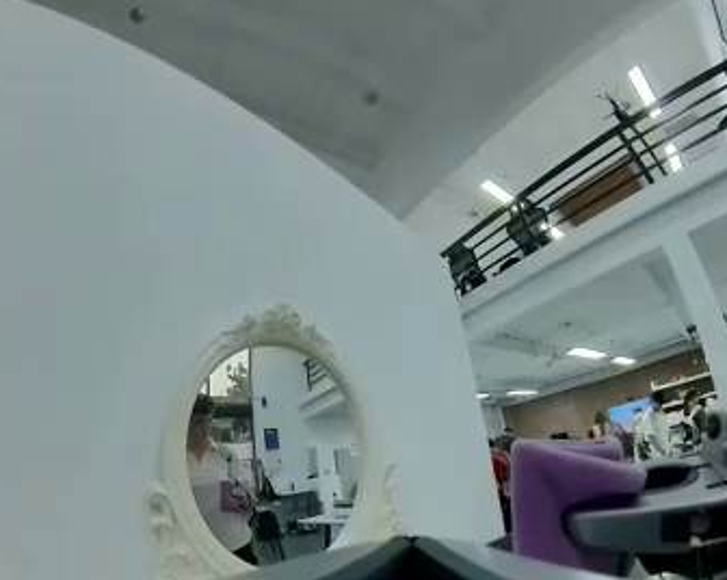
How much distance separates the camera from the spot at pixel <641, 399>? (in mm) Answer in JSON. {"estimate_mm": 4564}
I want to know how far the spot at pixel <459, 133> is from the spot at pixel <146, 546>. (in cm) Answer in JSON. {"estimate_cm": 461.2}
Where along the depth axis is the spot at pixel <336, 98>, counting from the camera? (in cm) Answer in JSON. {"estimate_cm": 383.0}
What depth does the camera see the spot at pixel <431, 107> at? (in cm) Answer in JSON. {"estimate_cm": 380.4}
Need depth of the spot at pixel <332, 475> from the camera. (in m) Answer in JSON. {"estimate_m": 0.764}
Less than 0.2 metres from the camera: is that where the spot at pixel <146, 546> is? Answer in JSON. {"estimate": false}
